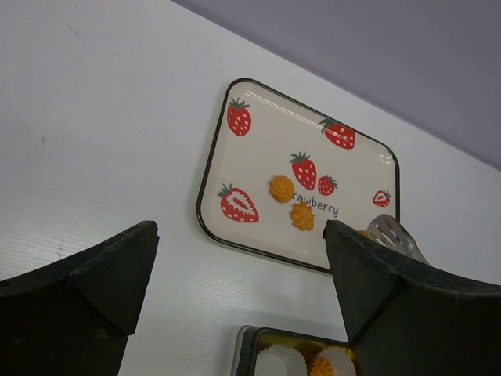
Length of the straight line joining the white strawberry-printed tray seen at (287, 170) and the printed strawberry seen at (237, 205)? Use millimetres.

About 106 millimeters

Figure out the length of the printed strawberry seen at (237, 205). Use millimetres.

About 65 millimeters

